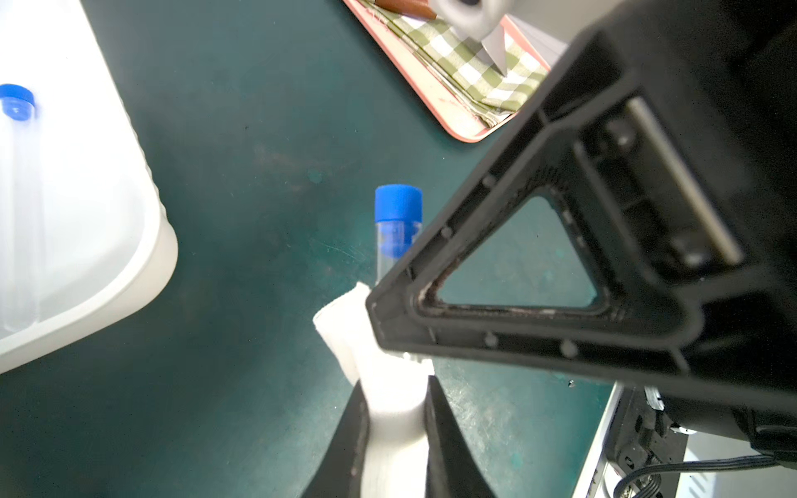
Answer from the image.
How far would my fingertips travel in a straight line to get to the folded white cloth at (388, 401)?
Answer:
Distance is 1.4 cm.
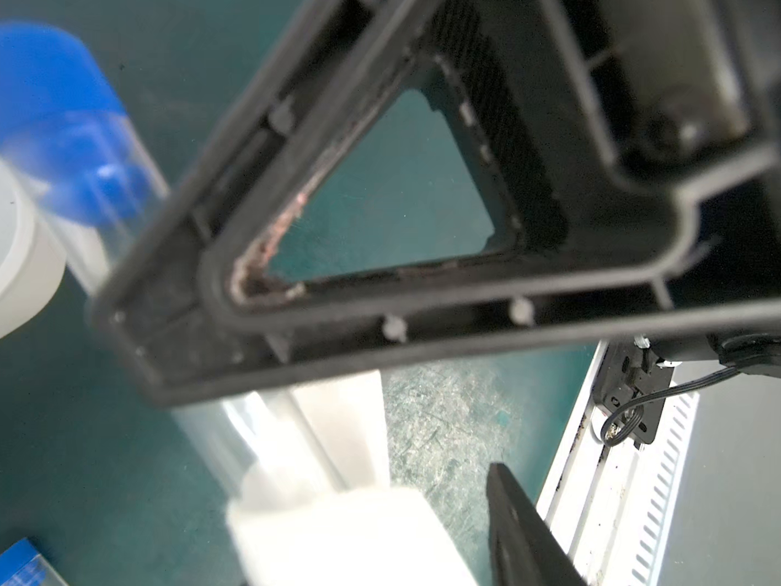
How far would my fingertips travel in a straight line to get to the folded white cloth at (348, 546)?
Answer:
Distance is 4.4 cm.
